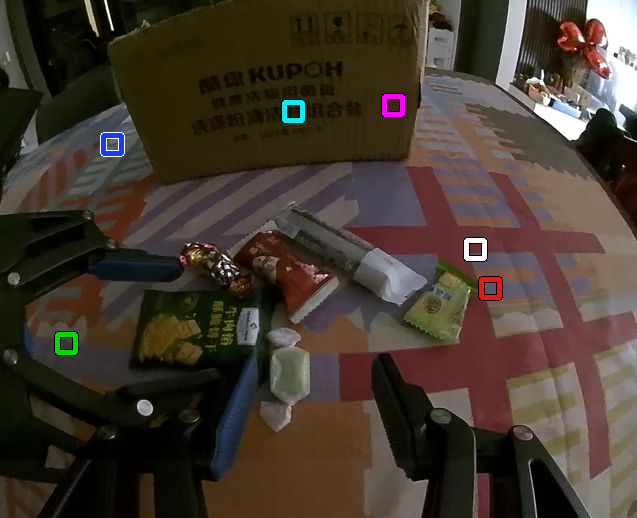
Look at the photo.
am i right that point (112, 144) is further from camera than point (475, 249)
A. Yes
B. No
A
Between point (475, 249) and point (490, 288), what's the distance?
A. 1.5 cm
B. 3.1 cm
B
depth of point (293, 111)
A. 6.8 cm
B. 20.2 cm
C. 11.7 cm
B
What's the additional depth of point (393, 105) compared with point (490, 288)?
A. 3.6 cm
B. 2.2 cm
A
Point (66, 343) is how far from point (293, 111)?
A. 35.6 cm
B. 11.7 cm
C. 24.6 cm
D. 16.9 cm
C
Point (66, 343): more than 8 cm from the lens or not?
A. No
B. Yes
B
